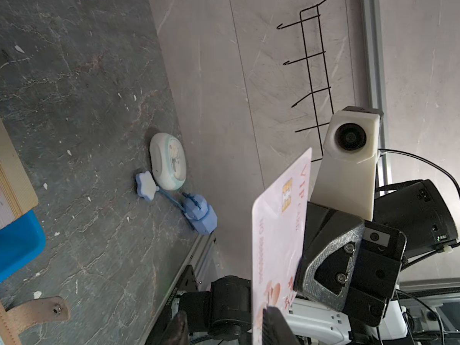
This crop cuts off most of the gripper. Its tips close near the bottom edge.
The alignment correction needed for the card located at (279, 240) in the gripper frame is 0.8 in to the right and 0.8 in up.
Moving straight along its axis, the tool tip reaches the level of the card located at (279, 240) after 0.8 in.
